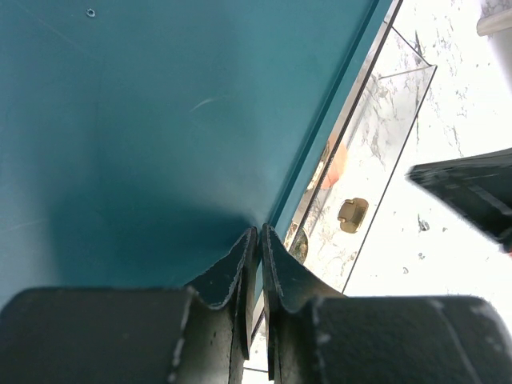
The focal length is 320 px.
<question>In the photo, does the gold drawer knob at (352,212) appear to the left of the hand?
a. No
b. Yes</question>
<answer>a</answer>
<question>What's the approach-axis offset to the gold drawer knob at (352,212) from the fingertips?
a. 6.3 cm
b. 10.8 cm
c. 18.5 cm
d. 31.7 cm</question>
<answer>b</answer>
